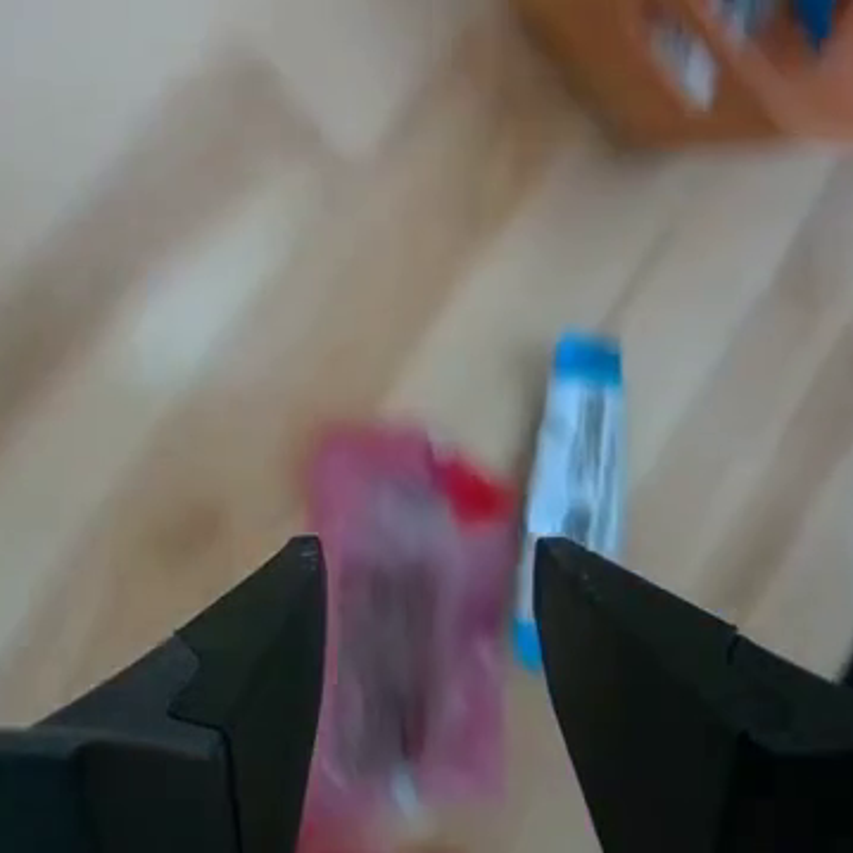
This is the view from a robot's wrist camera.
**Question:** If the photo were rotated 90 degrees clockwise, which would be further left: the blue-and-white bar or the red packet at pixel <400, 630>?
**Answer:** The red packet.

**Question:** Would a block dropped immediately to the image-left of the blue-and-white bar crowd the space between the blue-and-white bar and the red packet at pixel <400, 630>?
**Answer:** Yes.

**Question:** If you swept your gaze across the photo from one side edge to the other, which edge, right or left, should you start from to reach the blue-and-white bar as early as possible?
**Answer:** Right.

**Question:** Which of the blue-and-white bar or the red packet at pixel <400, 630> leaves more empty space between itself and the top of the image?
**Answer:** The red packet.

